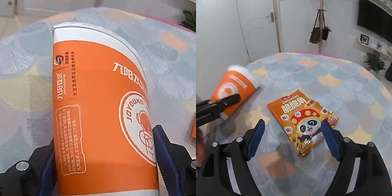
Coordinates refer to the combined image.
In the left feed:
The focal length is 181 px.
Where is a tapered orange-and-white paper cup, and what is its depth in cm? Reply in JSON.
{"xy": [99, 126], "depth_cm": 8.7}
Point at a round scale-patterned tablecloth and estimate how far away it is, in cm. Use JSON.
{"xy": [8, 96], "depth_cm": 14.4}
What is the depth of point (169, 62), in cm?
25.0
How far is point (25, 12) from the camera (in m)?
1.48
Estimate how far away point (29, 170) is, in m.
0.07
